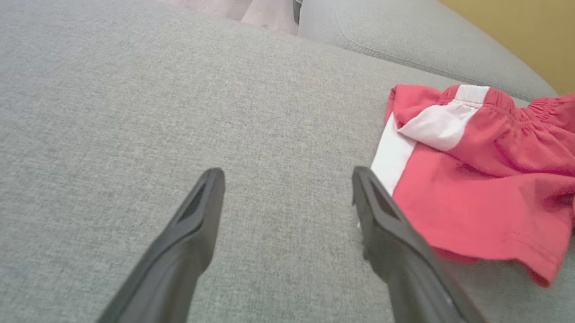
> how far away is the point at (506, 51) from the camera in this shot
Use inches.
32.5 inches
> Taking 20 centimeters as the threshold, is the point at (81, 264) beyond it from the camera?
no
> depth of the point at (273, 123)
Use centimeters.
22.8 centimeters
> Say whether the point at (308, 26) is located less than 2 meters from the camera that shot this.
yes
